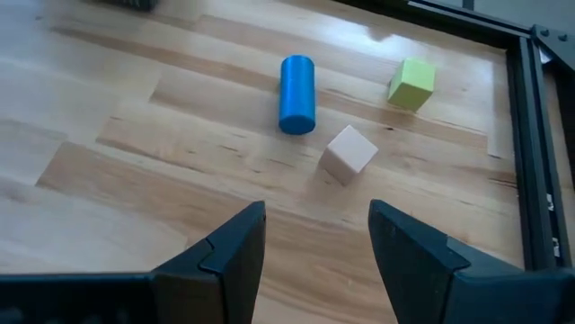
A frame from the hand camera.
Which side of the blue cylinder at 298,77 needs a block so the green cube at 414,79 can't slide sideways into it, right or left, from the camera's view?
right

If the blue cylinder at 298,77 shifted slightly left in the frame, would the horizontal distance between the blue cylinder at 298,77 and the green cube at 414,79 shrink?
no

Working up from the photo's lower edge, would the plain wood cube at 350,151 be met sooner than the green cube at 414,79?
yes

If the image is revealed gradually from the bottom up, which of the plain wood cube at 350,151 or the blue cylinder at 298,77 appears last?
the blue cylinder

